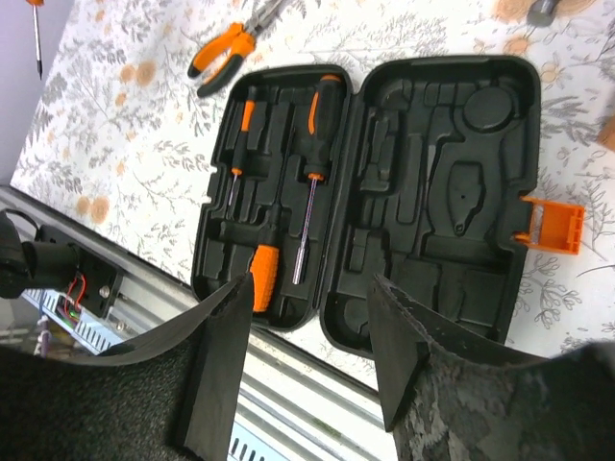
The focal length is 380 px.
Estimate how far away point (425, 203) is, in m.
0.321
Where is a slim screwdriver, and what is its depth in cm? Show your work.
Position in the image: (325, 110)
Opposite edges: (296, 283), (331, 74)
Size in the image = √((331 - 296)² + (283 - 74)²) = 212 px
True size ≈ 19.7 cm
Distance from the camera = focal length × true size / size in the image = 380 × 19.7 / 212 = 35.3 cm
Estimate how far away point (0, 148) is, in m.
0.652
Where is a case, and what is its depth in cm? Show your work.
Position in the image: (419, 206)
Opposite edges: (213, 176), (529, 218)
Size in the image = √((529 - 213)² + (218 - 176)²) = 319 px
True size ≈ 29.1 cm
Distance from the camera = focal length × true size / size in the image = 380 × 29.1 / 319 = 34.7 cm
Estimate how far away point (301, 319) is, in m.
0.331
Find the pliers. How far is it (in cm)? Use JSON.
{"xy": [240, 36], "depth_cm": 42.8}
